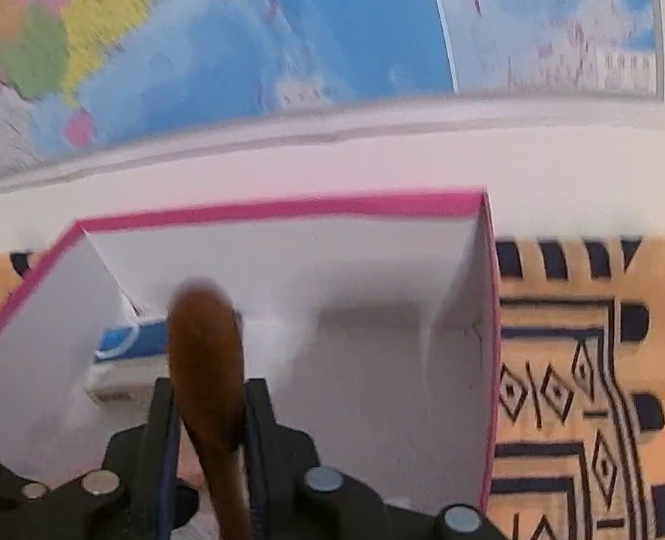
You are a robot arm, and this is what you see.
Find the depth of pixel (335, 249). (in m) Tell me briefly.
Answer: 0.276 m.
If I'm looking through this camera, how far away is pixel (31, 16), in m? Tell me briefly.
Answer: Its depth is about 0.251 m.
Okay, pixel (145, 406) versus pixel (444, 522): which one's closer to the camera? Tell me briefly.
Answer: The closer one is pixel (444, 522).
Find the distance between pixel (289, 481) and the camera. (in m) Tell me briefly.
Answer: 0.082 m, roughly.
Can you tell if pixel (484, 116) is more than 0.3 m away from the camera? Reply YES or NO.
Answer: NO
